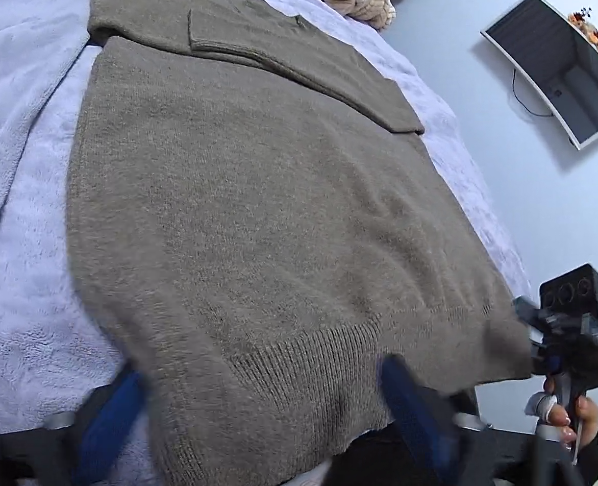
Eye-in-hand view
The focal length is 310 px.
Along the camera's viewing axis, the surface at (288, 442) is 11.5 cm out.
The grey-brown knitted sweater @ (241, 206) lies at roughly 18.1 cm from the camera.
The camera's distance to the surface at (252, 26) is greater than its distance to the surface at (105, 342) by 22.3 cm.
The range from the camera to the surface at (135, 52) is 19.4 cm.
